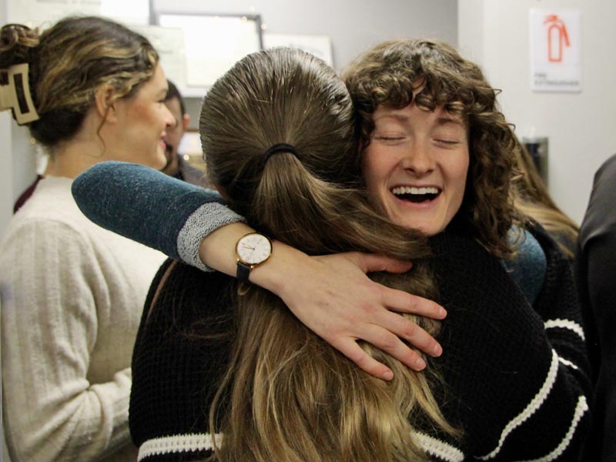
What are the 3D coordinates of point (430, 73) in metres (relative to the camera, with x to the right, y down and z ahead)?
(0.18, -0.23, 0.97)

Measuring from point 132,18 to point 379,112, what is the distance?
81.0 inches

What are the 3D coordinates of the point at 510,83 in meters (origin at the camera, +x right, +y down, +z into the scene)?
(0.73, -0.53, 2.40)

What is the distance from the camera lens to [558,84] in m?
2.46

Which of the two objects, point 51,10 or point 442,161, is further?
point 51,10

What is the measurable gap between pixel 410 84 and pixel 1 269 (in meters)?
0.85

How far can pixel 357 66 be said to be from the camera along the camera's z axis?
1067mm

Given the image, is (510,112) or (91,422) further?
(510,112)

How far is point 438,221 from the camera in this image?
39.3 inches

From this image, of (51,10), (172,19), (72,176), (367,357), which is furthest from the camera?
(172,19)

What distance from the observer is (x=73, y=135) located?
150cm

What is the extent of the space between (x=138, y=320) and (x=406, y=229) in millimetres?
688

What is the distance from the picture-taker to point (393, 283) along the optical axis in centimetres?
91

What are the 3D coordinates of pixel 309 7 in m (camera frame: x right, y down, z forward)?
(0.01, -1.05, 3.11)

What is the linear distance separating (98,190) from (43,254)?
1.10ft

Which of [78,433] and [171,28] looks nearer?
[78,433]

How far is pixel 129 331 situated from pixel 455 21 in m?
2.59

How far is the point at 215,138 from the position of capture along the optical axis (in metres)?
0.88

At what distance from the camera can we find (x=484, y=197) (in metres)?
1.09

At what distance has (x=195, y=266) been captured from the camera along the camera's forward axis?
928mm

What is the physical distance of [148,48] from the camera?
5.12 ft

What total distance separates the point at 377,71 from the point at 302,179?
0.89 feet

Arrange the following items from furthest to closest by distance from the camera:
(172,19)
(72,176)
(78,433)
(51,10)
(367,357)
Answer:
(172,19)
(51,10)
(72,176)
(78,433)
(367,357)
